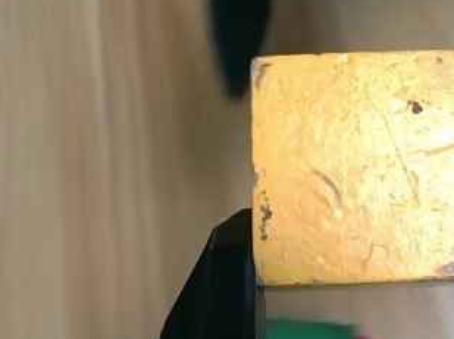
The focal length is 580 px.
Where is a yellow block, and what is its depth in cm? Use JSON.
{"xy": [368, 157], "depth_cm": 10.7}
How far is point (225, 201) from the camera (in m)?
0.282
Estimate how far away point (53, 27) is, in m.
0.343
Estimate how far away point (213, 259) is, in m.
0.104
